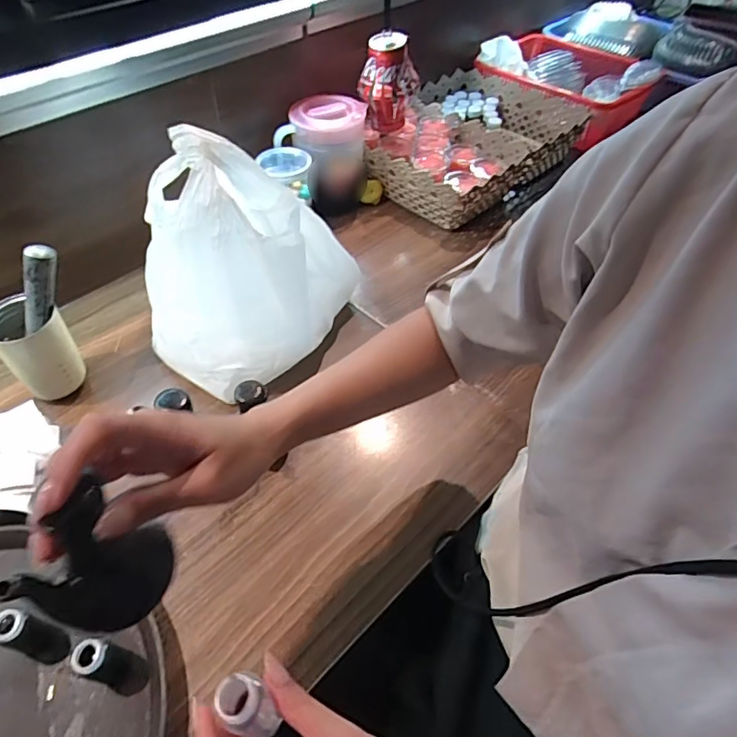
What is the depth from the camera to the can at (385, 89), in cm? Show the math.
Edge pixels: (386, 30), (382, 135)
Actual size across the line of sight ≈ 16.5 cm
Size in the image = √((386 - 382)² + (135 - 30)²) = 105 px
Focal length ≈ 510 px
Distance from the camera = focal length · actual size / size in the image = 510 · 16.5 / 105 = 80.1 cm
